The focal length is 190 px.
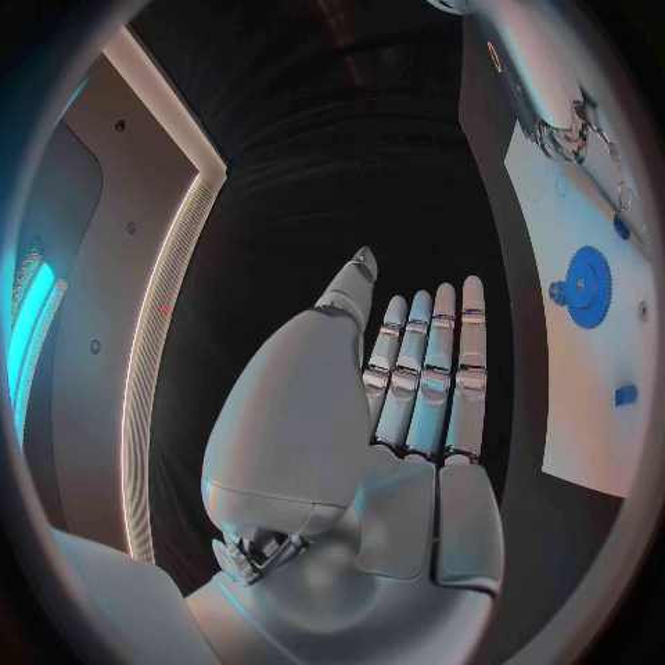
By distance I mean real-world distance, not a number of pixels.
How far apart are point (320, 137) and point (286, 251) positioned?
0.782 meters

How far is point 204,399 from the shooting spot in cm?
74.8

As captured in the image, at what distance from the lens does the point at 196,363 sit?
0.811 m

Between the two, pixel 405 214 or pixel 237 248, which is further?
pixel 237 248

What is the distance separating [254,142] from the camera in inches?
45.15

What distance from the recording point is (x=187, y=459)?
691 millimetres

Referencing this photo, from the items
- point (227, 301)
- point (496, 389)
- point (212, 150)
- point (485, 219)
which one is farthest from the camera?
point (212, 150)

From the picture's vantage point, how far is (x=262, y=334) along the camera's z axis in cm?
74.3

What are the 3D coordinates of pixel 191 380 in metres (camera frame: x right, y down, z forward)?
(-0.727, 0.189, 0.794)

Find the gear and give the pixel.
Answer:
(589, 284)

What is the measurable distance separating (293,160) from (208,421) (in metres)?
1.303

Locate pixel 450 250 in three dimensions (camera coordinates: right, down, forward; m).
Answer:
(0.442, -0.257, 0.620)

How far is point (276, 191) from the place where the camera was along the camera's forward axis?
965mm

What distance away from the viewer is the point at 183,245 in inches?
40.36

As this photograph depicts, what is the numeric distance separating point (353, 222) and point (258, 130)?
1.147 metres

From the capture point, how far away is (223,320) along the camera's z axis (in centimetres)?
82.3

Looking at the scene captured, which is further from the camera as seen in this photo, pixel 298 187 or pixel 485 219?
pixel 298 187

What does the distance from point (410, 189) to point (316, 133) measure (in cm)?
80.9
